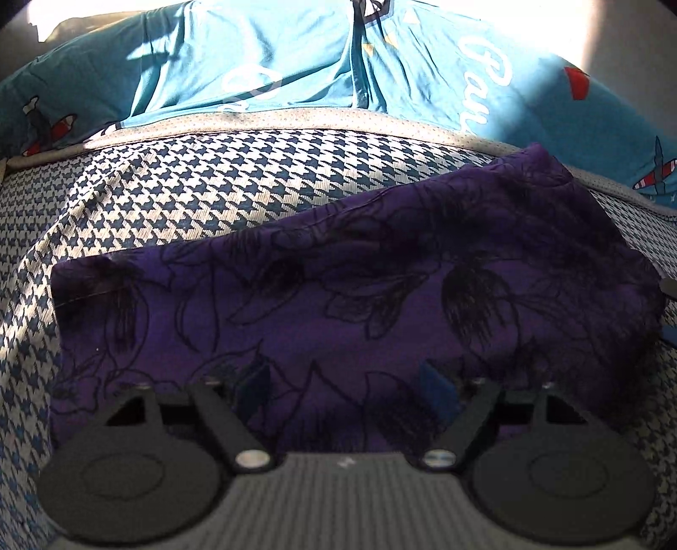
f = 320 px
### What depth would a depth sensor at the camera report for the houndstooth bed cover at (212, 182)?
262 millimeters

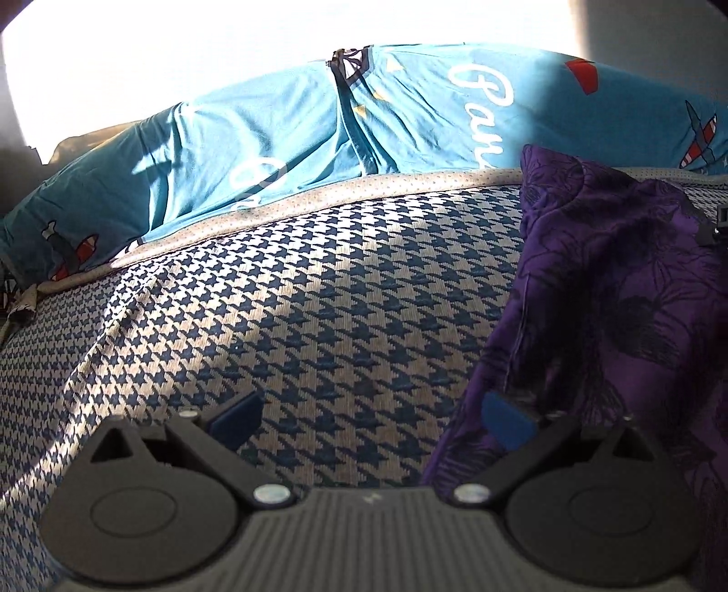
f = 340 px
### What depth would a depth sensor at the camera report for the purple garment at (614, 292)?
193 millimeters

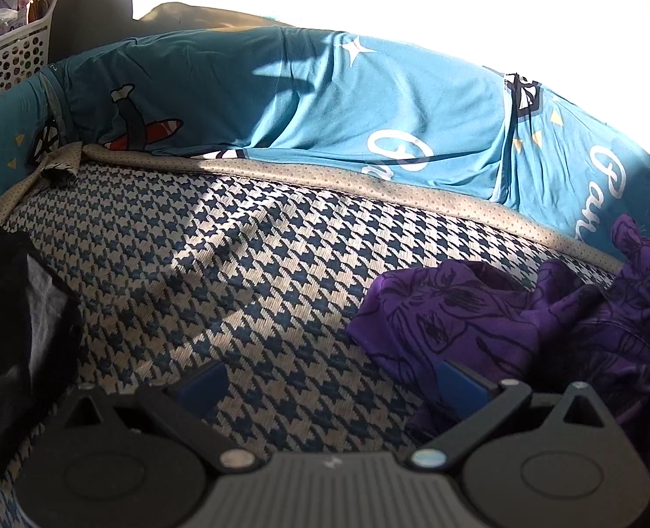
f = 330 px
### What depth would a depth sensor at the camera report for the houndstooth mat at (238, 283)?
266 millimeters

